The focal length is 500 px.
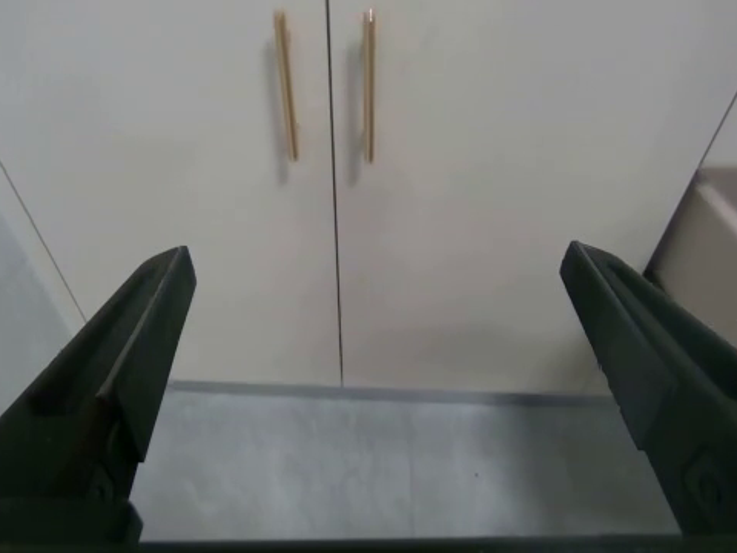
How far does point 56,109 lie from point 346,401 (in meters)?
0.727

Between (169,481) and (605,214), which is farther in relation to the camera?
(169,481)

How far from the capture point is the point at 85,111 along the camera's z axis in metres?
0.542

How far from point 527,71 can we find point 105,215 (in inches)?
21.34

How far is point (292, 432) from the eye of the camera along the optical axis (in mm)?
966

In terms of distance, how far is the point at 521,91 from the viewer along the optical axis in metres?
0.523

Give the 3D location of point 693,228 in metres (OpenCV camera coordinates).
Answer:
(0.391, -0.058, 0.615)

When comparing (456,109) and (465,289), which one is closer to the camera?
(456,109)

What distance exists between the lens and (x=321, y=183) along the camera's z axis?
0.605 metres

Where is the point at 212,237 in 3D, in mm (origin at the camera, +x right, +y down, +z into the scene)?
(-213, -53, 667)

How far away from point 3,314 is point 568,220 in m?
0.766

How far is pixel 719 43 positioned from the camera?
0.489 metres

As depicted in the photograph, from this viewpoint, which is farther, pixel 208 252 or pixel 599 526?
pixel 599 526

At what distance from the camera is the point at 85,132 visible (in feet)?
1.843

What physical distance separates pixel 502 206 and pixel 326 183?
219 mm

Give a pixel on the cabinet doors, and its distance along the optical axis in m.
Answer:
(470, 169), 0.588 m

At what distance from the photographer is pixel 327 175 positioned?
1.963ft

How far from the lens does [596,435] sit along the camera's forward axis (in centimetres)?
96.4
